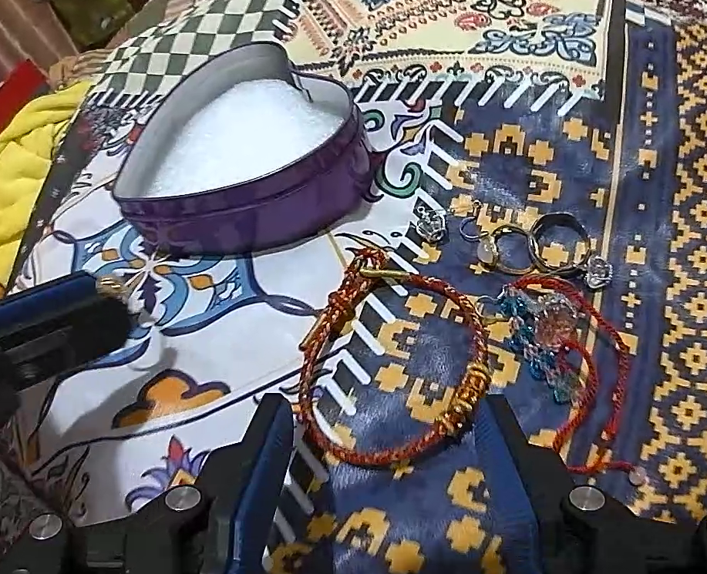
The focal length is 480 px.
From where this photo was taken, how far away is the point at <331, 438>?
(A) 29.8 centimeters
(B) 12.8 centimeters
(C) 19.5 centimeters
(B)
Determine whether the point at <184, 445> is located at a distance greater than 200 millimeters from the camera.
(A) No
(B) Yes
(A)
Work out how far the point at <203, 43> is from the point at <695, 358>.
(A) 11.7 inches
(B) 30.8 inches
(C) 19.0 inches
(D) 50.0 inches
(A)
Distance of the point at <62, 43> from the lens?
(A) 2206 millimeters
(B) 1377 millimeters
(B)
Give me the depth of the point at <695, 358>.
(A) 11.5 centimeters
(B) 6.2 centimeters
(A)
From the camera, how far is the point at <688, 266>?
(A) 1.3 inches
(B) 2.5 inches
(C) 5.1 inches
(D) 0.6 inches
(C)
